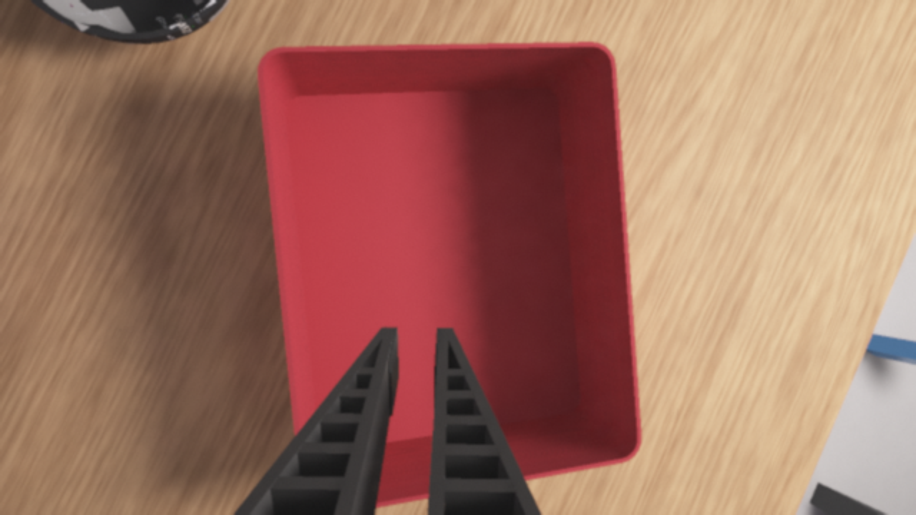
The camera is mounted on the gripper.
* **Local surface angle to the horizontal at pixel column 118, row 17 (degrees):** 40
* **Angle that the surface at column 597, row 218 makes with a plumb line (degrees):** 0
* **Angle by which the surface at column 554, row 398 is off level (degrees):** 0
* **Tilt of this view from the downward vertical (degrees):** 11
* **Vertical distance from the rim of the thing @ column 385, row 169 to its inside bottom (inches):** 4
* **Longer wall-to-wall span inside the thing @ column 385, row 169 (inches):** 13
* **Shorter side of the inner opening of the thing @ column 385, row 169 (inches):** 10
